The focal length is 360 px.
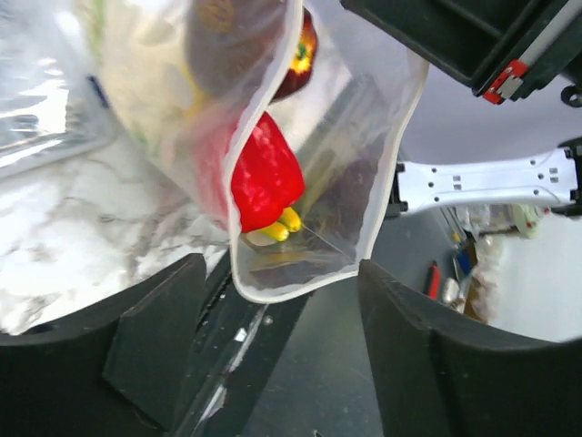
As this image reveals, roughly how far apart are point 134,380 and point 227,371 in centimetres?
35.7

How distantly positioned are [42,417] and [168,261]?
0.331 meters

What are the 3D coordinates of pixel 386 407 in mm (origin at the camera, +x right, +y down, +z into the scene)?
(27, 55, 105)

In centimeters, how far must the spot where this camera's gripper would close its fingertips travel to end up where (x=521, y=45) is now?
14.0

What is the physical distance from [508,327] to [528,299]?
0.234 m

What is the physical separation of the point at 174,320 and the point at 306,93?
0.501 meters

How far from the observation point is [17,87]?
29.6 cm

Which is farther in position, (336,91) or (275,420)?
(336,91)

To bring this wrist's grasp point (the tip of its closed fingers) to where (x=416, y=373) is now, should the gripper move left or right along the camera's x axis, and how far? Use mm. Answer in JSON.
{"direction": "right", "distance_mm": 34}

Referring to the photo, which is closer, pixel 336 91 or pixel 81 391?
pixel 81 391

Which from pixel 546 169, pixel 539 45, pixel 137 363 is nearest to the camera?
pixel 137 363

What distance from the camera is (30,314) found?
0.293 meters

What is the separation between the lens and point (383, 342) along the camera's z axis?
0.355ft

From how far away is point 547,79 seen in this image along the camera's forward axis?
0.153 metres

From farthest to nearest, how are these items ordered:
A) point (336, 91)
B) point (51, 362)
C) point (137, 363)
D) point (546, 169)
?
1. point (336, 91)
2. point (546, 169)
3. point (137, 363)
4. point (51, 362)

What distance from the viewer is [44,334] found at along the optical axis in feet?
0.223

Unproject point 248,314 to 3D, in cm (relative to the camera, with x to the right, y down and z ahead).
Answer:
(-5.6, 11.4, 44.4)

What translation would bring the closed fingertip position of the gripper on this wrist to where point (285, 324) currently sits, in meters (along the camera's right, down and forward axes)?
(-0.005, 0.119, 0.332)

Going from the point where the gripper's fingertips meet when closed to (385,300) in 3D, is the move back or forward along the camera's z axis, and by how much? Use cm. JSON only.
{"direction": "back", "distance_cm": 4.3}

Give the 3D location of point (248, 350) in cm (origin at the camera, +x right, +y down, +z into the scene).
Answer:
(-5.5, 15.7, 43.8)

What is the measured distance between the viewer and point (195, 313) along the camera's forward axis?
5.45 inches

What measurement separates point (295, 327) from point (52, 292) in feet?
0.969

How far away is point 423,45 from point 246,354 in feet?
1.246

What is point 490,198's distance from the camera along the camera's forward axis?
1.339 feet

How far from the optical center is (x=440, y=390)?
0.066m

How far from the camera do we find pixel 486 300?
7.791 ft

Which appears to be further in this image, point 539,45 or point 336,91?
point 336,91
